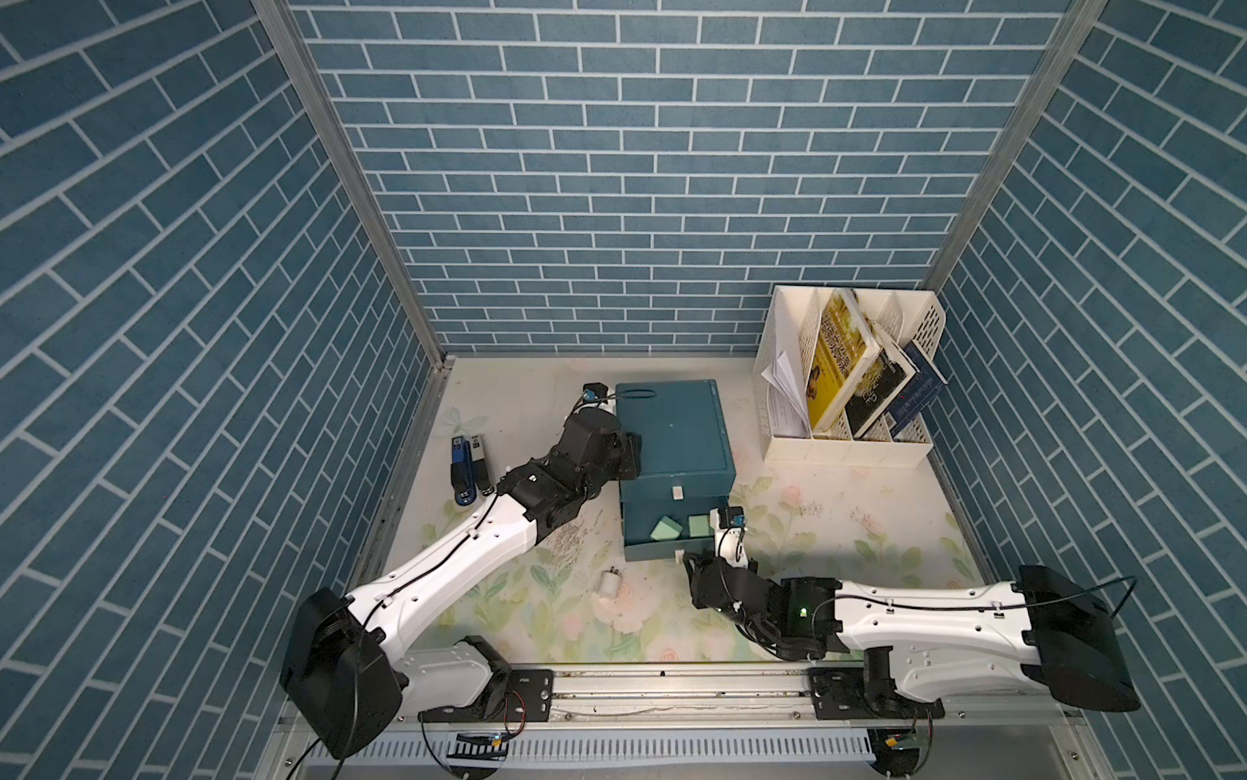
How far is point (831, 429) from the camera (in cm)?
107.1
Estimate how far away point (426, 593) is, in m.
0.441
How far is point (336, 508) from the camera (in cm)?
87.0
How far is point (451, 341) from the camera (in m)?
1.247
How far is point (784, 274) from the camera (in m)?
1.089
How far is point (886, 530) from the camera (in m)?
0.940
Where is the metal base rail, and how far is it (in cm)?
(579, 695), 76.7 cm
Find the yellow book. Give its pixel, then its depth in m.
(845, 346), 0.945 m
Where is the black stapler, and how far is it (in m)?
(477, 453), 1.015 m
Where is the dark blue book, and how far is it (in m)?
(927, 381), 0.976 m
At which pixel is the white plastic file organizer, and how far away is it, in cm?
(843, 376), 94.4 cm
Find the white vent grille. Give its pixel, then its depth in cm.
(442, 743), 71.6 cm
